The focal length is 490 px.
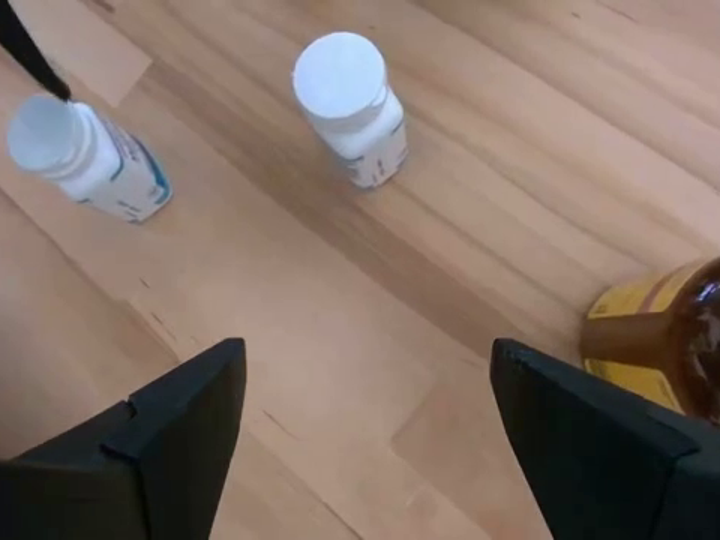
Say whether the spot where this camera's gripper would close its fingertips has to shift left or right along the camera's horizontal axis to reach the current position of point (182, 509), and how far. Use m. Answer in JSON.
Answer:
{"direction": "left", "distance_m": 0.030}

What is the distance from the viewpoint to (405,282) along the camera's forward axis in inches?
10.70

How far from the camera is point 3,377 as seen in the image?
0.299 m

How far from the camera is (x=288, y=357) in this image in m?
0.275

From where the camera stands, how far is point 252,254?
28.6cm

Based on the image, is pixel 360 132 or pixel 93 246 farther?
pixel 93 246

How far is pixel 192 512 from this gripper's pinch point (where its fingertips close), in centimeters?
5.0

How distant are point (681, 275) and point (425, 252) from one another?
0.405ft

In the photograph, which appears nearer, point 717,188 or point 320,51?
point 320,51

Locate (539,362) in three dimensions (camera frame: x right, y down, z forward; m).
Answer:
(0.033, 0.017, 0.092)

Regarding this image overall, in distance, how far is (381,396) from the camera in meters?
0.265

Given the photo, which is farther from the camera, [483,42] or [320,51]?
[483,42]

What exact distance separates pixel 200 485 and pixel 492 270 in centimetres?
21.6

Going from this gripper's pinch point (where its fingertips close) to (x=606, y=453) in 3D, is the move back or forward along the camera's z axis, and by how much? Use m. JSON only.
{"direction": "back", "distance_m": 0.038}

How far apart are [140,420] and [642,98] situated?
0.968ft

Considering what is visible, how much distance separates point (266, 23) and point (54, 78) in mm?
150

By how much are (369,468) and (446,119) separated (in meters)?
0.199

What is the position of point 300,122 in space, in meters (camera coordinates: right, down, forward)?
(-0.036, -0.090, 0.294)

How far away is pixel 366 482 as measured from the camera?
260mm

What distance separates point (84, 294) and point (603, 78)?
1.091 ft

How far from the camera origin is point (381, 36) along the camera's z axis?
29.4 centimetres

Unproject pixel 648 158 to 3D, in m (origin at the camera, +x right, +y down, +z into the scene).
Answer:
(0.151, -0.059, 0.264)

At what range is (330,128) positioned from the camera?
211mm

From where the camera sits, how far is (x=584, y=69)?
0.275 m

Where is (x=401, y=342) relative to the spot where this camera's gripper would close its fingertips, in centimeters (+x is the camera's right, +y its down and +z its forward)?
(1.9, 2.1, 15.8)

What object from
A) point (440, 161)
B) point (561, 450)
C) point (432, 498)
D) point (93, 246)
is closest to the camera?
point (561, 450)

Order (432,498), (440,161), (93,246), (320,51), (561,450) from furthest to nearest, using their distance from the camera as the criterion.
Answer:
(93,246), (440,161), (432,498), (320,51), (561,450)
